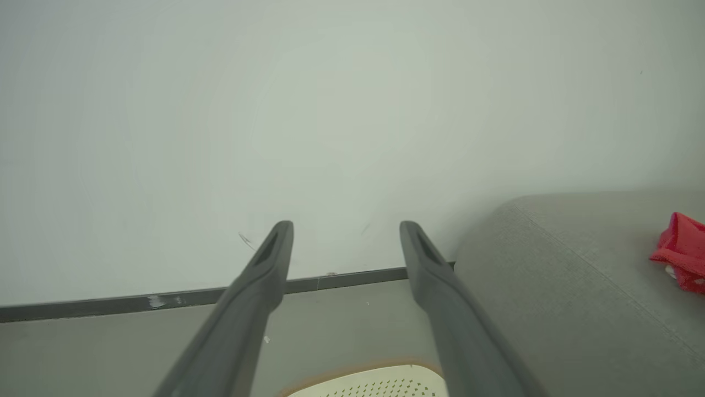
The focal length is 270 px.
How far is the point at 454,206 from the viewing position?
0.640m

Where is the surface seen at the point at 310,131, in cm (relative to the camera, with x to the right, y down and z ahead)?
(-7.0, -9.8, 45.2)

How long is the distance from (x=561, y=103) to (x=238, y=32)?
628mm

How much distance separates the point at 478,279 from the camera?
54.9cm

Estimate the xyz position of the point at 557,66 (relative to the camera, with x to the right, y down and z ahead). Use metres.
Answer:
(0.394, -0.239, 0.503)

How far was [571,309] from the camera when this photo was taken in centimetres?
38.0

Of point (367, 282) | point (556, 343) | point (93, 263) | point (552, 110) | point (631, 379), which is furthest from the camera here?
point (367, 282)

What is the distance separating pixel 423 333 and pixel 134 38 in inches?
28.86

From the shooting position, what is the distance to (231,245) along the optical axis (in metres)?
0.533

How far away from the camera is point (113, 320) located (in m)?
0.525

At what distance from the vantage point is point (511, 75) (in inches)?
19.32

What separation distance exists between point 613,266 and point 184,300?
77.2 cm

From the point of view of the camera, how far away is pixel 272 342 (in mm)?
540

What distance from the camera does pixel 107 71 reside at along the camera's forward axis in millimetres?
336

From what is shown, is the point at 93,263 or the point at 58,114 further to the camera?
the point at 93,263

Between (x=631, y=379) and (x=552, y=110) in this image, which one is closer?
(x=631, y=379)

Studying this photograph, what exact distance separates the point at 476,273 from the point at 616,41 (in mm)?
544

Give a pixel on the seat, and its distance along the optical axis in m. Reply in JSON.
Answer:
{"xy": [550, 286], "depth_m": 0.413}
